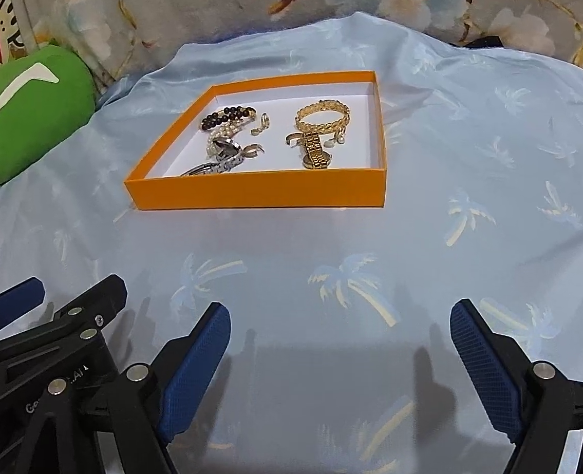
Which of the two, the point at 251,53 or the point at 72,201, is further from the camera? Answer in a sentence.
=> For the point at 251,53 versus the point at 72,201, the deeper object is the point at 251,53.
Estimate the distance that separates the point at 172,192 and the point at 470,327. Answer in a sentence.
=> Between the point at 172,192 and the point at 470,327, the distance is 8.6 inches.
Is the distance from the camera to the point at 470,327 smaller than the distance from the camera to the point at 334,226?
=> yes
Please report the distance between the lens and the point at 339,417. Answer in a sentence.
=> The distance between the camera and the point at 339,417 comes out to 4.8 inches.
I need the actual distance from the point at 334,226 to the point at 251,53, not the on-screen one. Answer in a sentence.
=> A string stretched from the point at 334,226 to the point at 251,53 would measure 13.3 inches.
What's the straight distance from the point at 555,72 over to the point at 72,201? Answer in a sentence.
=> Taking depth into account, the point at 555,72 and the point at 72,201 are 26.6 inches apart.
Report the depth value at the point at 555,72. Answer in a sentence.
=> The point at 555,72 sits 12.1 inches from the camera.
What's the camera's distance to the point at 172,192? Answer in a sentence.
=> The image puts the point at 172,192 at a depth of 9.2 inches.
